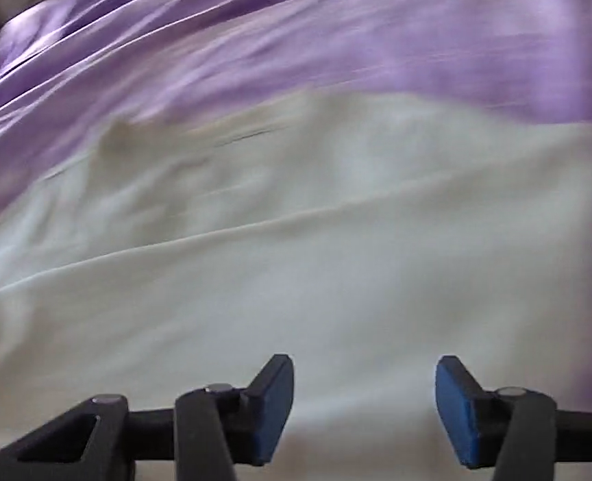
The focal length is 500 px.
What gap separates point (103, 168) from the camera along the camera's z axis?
390 mm

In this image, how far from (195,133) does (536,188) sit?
0.839ft

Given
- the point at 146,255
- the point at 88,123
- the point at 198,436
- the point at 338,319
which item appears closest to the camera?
the point at 198,436

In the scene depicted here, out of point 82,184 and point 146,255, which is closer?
point 146,255

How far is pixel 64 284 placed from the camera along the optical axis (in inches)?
13.06

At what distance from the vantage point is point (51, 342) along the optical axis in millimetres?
303

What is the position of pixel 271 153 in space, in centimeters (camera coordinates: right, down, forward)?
(-1.7, -5.9, 35.1)

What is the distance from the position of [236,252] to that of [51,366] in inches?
5.51

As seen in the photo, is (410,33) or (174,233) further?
(410,33)

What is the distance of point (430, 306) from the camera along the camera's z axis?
0.242m

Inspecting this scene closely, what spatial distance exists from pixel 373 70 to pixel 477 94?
91mm

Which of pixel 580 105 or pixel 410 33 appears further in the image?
pixel 410 33

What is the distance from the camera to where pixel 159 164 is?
382 millimetres

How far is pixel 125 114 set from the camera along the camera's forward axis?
449mm

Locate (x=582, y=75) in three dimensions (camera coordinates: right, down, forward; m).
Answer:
(0.187, -0.112, 0.291)

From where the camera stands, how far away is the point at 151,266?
1.042ft

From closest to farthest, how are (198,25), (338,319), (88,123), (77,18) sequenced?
(338,319)
(88,123)
(198,25)
(77,18)

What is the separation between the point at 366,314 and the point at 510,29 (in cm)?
26.9

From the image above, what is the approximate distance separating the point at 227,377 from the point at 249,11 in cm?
43.0

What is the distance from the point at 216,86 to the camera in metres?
0.429

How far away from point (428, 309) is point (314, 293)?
0.203ft

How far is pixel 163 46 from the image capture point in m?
0.518

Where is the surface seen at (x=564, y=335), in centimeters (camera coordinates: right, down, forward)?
(12.0, 4.3, 20.7)
